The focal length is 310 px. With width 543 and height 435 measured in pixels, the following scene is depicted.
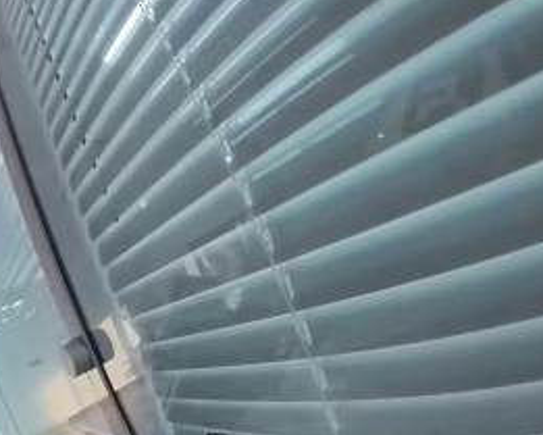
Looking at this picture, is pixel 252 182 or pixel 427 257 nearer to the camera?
pixel 427 257

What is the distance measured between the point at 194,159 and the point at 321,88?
7.0 centimetres

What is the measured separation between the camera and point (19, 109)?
230mm

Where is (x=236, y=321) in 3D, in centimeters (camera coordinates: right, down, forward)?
(-1.7, 5.4, 16.0)

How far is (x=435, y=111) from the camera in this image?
0.110 m

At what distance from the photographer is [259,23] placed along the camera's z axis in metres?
0.134

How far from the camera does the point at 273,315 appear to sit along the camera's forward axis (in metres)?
0.150

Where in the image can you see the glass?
[502, 132]

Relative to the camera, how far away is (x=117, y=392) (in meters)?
0.201

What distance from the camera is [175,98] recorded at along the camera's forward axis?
0.161 metres

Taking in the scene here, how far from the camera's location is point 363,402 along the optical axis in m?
0.130

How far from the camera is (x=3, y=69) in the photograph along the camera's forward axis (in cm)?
23.4

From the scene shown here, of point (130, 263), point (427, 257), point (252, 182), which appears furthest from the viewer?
point (130, 263)

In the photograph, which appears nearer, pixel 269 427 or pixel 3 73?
pixel 269 427

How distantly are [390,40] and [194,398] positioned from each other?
0.216m

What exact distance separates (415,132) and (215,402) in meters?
0.177

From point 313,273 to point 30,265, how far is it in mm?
348

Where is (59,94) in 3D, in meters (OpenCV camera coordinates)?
(-0.162, -0.109, 0.215)
